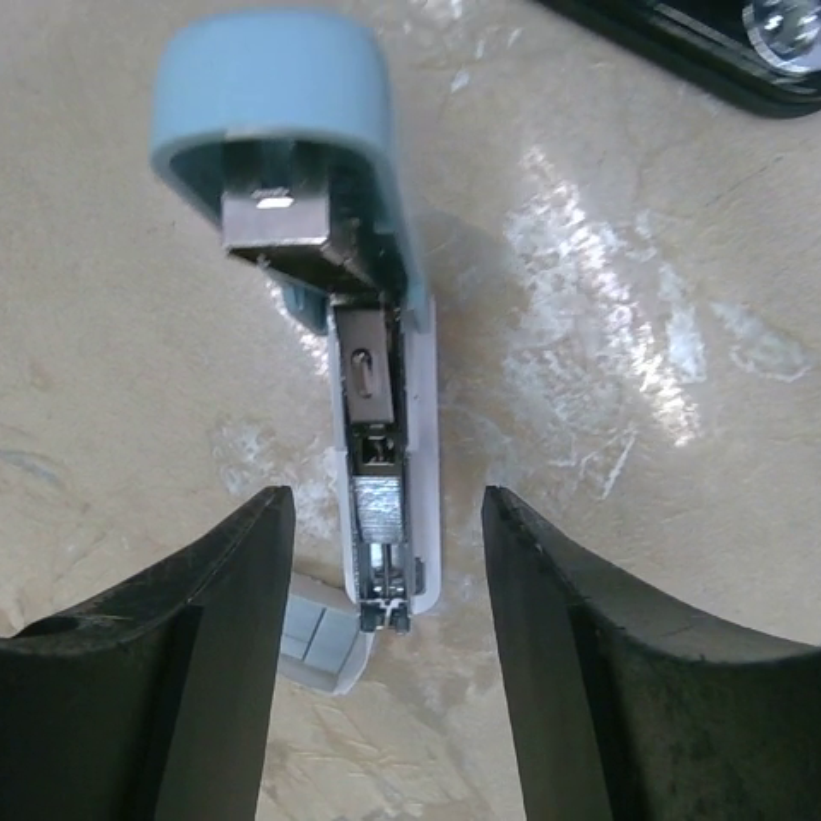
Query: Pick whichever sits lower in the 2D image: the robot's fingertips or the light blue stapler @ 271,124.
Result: the robot's fingertips
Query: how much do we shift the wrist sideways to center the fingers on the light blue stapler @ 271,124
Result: left 11 mm
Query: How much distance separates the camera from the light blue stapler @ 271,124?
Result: 69 mm
